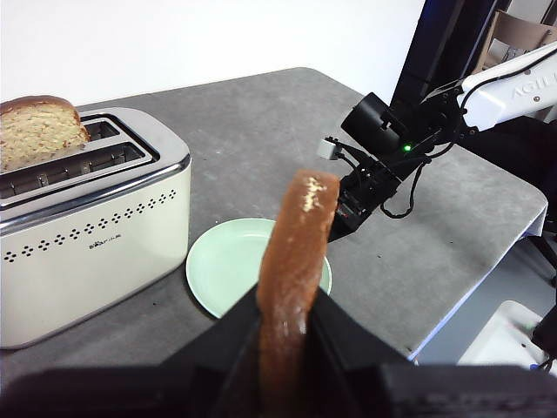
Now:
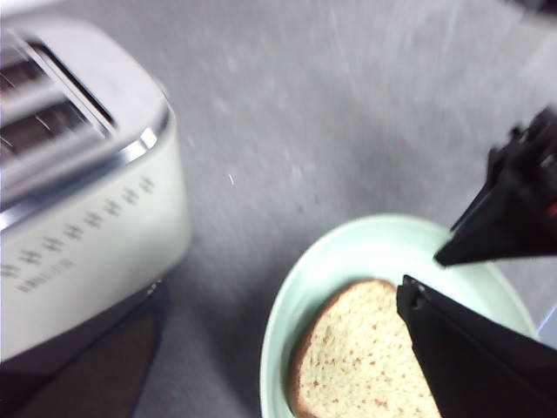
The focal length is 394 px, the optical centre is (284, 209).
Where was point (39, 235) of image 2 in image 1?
[112, 208]
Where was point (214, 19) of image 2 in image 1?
[207, 123]
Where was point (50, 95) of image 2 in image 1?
[120, 140]
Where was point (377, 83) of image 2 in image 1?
[323, 169]
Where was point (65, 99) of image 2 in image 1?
[129, 143]
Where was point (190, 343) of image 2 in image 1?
[181, 320]
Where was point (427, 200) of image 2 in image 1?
[355, 243]
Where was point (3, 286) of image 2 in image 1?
[81, 240]
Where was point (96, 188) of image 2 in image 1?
[147, 186]
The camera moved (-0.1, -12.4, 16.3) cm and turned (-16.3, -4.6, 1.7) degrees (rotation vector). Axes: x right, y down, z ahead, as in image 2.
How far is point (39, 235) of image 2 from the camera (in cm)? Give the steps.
Same point in image 1: (112, 208)
Lens distortion: small
Corrected for the turn = (112, 208) rotated by (16.3, 4.6, -1.7) degrees = (141, 99)
Shift in y = 99 - 235 = -136 px
Pixels from centre = 99 - 209 = -110 px
Depth = (focal length * move down - pixels from centre * move ahead) / shift = (394 * (-12.4) - (-110) * 16.3) / (-136) = (-4885.6 - (-1793)) / (-136) = -3092.6 / (-136) = 22.7 cm
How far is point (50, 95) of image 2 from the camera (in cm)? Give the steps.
Same point in image 1: (120, 140)
Lens distortion: small
Corrected for the turn = (120, 140) rotated by (16.3, 4.6, -1.7) degrees = (139, 24)
Shift in x = 139 - 50 = 89 px
Pixels from centre = 139 - 284 = -145 px
Depth = (focal length * move right - pixels from centre * move ahead) / shift = (394 * (-0.1) - (-145) * 16.3) / 89 = (-39.4 - (-2363.5)) / 89 = 2324.1 / 89 = 26.1 cm
